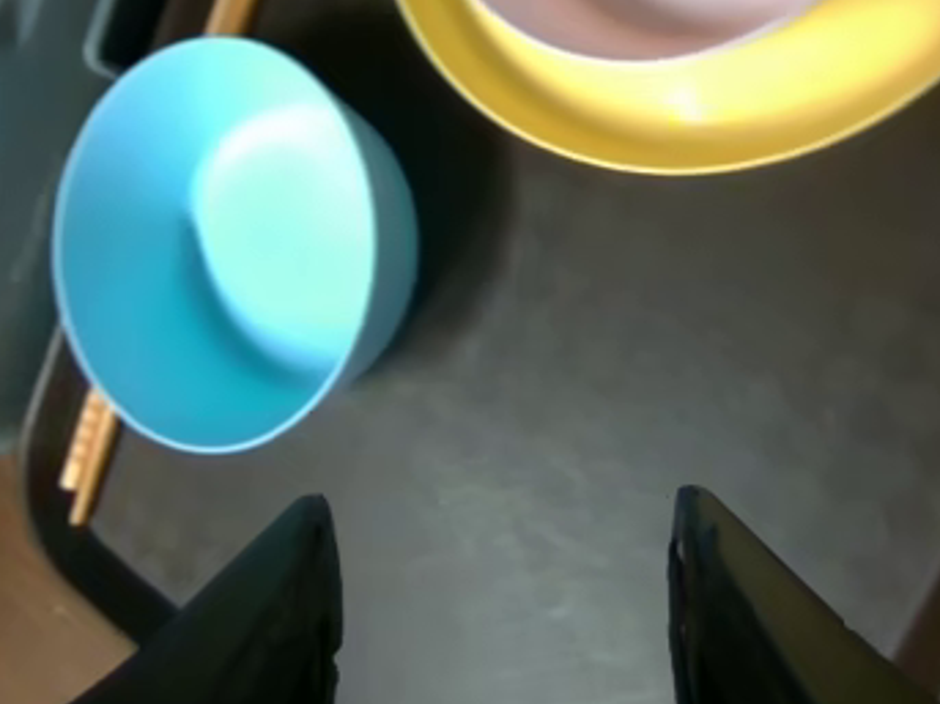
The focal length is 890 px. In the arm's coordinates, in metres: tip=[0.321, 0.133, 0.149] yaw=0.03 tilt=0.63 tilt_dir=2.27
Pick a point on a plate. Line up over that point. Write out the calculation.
Plate: at (727, 110)
Where the gripper would land: (730, 402)
Error right in the picture ≈ 0.001 m
Error up in the picture ≈ 0.077 m
Picture right, in the arm's axes = (cos(yaw), sin(yaw)) = (cos(0.03), sin(0.03)) = (1.000, 0.030)
Picture up, in the arm's axes = (-sin(yaw), cos(yaw)) = (-0.030, 1.000)
Move = error right × picture right + error up × picture up = 0.001 × (1.000, 0.030) + 0.077 × (-0.030, 1.000) = (-0.001, 0.077) m
Goal = tip + move = (0.321, 0.133) + (-0.001, 0.077) = (0.320, 0.210) m
Length of the move = √((-0.001)² + 0.077²) = 0.077 m
Already lined up (within 0.02 m)? 0.077 ≥ 0.02, so no
